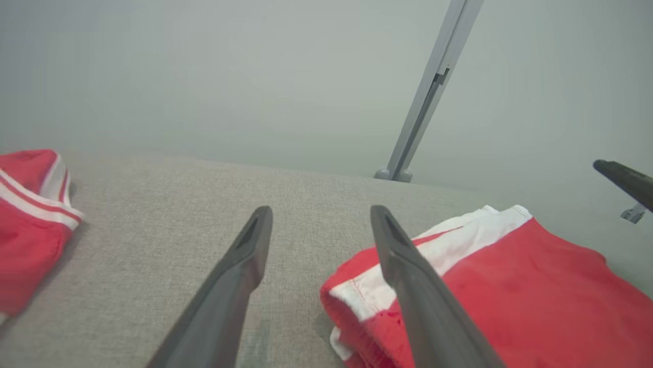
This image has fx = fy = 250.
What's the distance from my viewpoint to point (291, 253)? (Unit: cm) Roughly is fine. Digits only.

21

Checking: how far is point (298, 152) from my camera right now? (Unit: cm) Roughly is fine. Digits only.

62

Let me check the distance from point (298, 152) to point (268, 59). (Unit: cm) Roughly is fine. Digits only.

21

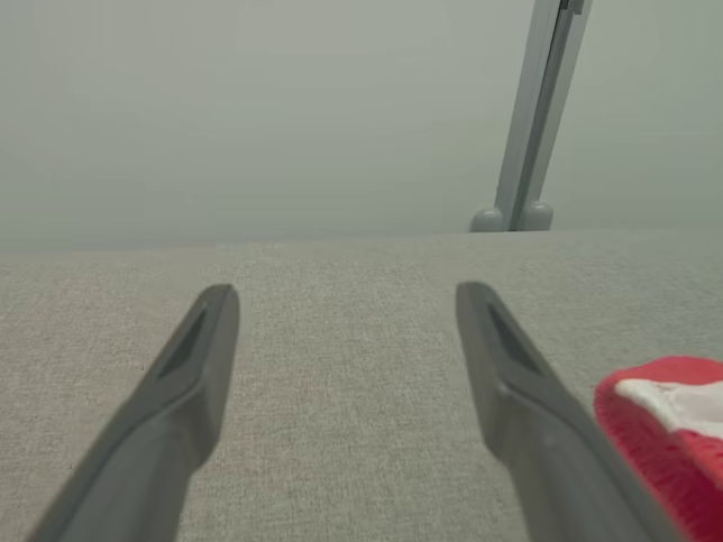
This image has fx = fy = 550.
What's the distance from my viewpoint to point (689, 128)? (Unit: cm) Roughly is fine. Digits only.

69

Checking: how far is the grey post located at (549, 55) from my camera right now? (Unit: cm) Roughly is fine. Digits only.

61

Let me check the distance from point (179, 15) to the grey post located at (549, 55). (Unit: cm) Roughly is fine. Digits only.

40

